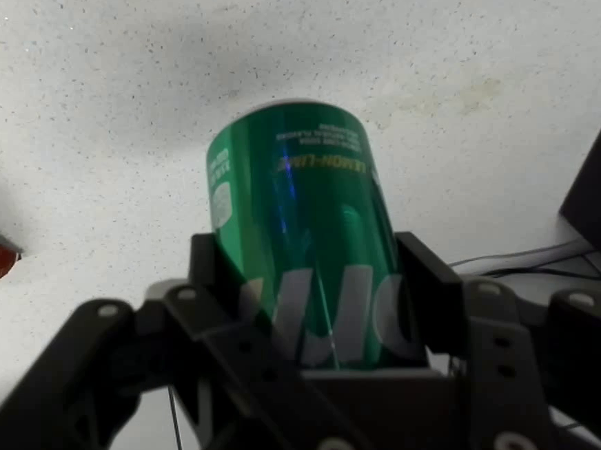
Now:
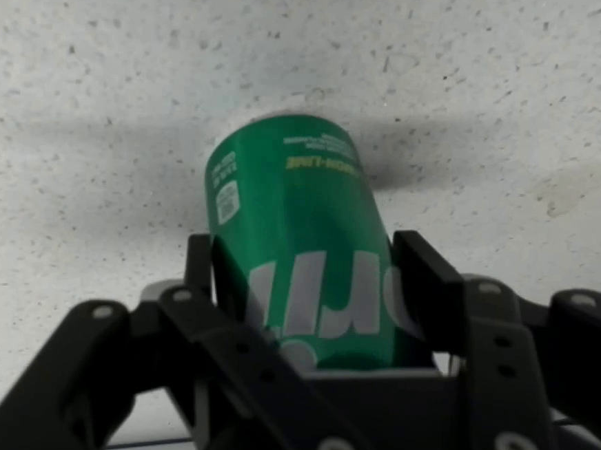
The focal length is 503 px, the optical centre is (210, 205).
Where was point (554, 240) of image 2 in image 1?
[395, 143]
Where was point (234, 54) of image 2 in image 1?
[194, 84]
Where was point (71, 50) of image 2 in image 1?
[133, 97]
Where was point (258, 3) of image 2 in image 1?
[197, 64]
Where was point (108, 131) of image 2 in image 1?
[151, 127]
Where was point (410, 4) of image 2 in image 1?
[255, 51]
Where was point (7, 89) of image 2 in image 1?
[110, 118]
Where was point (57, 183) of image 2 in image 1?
[133, 157]
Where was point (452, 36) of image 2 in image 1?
[278, 58]
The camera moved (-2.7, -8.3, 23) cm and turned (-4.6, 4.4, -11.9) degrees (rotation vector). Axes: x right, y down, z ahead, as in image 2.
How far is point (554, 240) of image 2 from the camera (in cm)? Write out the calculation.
Same point in image 1: (395, 143)
Lens distortion: small
With the camera's turn undone = (395, 143) rotated by (4.6, -4.4, 11.9) degrees = (367, 139)
Disparity in x = 367 - 554 = -187 px
Pixels from centre = 367 - 210 = 157 px
Depth = (focal length * move right - pixels from centre * move ahead) / disparity = (503 * (-2.7) - 157 * 23) / (-187) = (-1358.1 - 3611) / (-187) = -4969.1 / (-187) = 26.6 cm
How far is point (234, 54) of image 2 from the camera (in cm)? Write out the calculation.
Same point in image 1: (194, 84)
Lens distortion: small
With the camera's turn undone = (194, 84) rotated by (4.6, -4.4, 11.9) degrees = (185, 35)
Disparity in x = 185 - 234 = -49 px
Pixels from centre = 185 - 210 = -25 px
Depth = (focal length * move right - pixels from centre * move ahead) / disparity = (503 * (-2.7) - (-25) * 23) / (-49) = (-1358.1 - (-575)) / (-49) = -783.1 / (-49) = 16.0 cm
